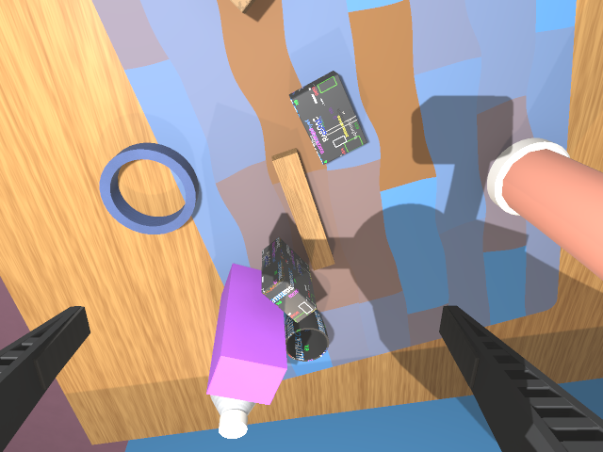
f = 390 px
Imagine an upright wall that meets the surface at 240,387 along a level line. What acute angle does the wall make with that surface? 90 deg
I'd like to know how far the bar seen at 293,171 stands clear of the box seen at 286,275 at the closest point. 0.5 cm
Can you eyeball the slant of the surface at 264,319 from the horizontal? 90 deg
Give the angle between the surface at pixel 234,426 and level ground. 0 deg
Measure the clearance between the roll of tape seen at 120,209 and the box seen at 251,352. 8.2 cm
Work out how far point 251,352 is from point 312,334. 18.4 cm
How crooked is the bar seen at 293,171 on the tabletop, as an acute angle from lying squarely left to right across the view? 72 deg
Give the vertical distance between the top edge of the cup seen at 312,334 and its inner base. 4.7 cm
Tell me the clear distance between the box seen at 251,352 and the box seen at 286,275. 0.7 cm
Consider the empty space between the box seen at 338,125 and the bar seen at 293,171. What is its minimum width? 1.9 cm
